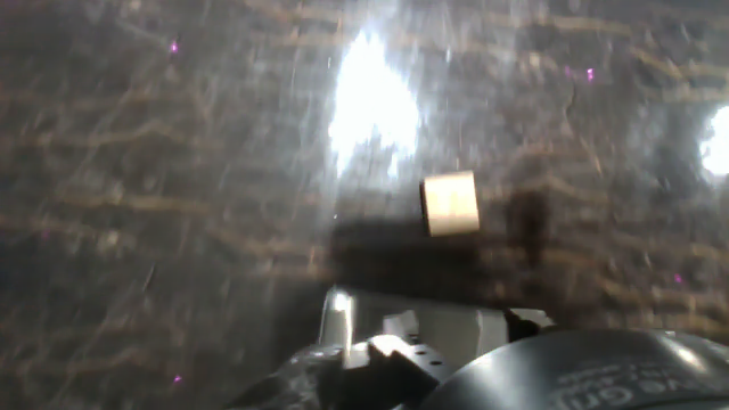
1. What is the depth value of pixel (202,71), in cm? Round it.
Looking through the camera, pixel (202,71) is about 33cm away.
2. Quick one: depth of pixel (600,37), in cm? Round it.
As far as I can tell, pixel (600,37) is 33cm from the camera.
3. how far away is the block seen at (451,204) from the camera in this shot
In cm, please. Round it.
From the lens, the block seen at (451,204) is about 31cm away.
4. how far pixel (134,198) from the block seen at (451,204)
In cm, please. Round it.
Straight-line distance, pixel (134,198) to the block seen at (451,204): 20cm.
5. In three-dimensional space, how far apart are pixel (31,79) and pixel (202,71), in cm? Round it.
A straight line from pixel (31,79) to pixel (202,71) would be 11cm long.
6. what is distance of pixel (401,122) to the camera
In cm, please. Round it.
From the viewpoint of this photo, pixel (401,122) is 34cm away.
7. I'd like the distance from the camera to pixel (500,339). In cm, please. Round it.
The z-distance from the camera to pixel (500,339) is 34cm.
